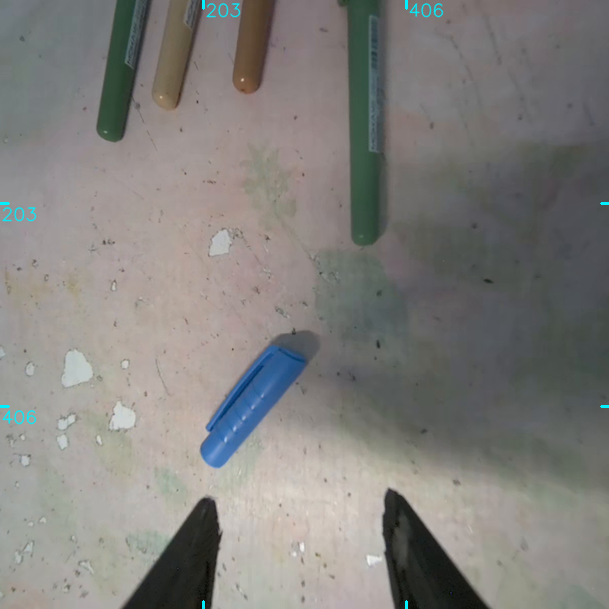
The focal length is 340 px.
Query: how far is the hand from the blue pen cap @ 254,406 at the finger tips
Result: 50 millimetres
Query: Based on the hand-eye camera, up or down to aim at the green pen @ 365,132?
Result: Up
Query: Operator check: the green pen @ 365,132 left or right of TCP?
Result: Right
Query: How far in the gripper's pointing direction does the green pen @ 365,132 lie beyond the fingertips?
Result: 74 millimetres
